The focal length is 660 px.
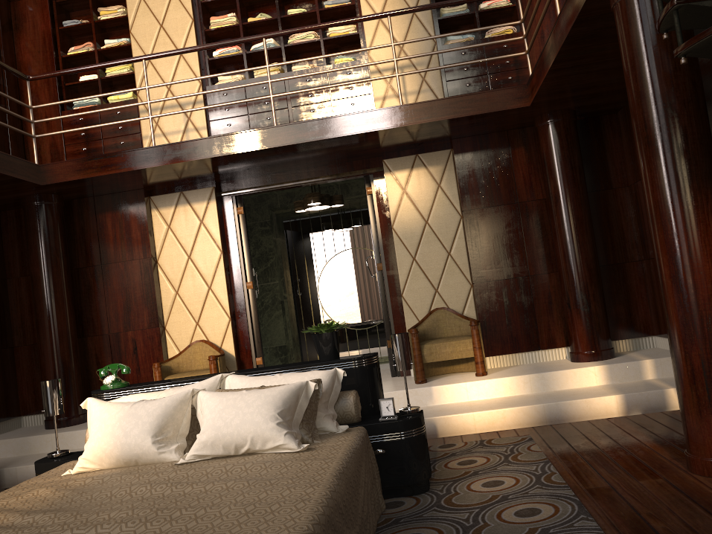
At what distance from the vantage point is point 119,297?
575 centimetres

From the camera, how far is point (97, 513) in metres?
2.03

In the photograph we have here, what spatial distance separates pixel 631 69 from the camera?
2963 mm

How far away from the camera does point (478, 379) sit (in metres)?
4.81

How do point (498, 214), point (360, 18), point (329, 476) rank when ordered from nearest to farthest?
point (329, 476), point (360, 18), point (498, 214)

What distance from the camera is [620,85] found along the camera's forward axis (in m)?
4.61

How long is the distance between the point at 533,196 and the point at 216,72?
3.14 m

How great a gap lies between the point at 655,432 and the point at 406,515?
1.70 meters

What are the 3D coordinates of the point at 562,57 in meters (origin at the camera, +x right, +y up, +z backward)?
(1.21, 1.23, -3.87)

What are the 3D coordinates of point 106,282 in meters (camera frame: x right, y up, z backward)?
(-2.18, -0.14, -5.77)

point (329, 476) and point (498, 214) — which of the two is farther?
point (498, 214)

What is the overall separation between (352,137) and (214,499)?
3430 millimetres

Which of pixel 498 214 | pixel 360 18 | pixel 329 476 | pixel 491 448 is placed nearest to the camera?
pixel 329 476

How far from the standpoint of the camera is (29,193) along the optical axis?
17.7 feet

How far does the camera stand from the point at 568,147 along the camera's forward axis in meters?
5.03

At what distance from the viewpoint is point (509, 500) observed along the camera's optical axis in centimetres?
284

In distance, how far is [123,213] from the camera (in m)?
5.79

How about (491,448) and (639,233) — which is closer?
(491,448)

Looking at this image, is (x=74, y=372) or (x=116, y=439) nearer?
(x=116, y=439)

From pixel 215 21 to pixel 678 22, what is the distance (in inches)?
183

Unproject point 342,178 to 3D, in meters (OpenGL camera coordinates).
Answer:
(-0.12, 0.78, -5.82)

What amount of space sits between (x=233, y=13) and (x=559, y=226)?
3.49m

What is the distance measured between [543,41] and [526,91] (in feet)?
3.53
